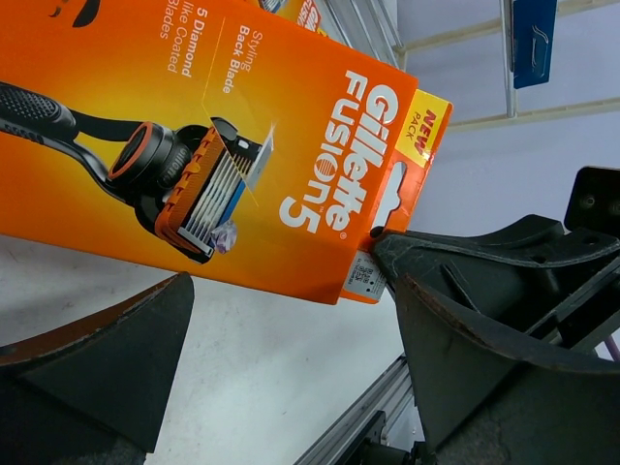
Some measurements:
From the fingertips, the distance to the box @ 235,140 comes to six centimetres.
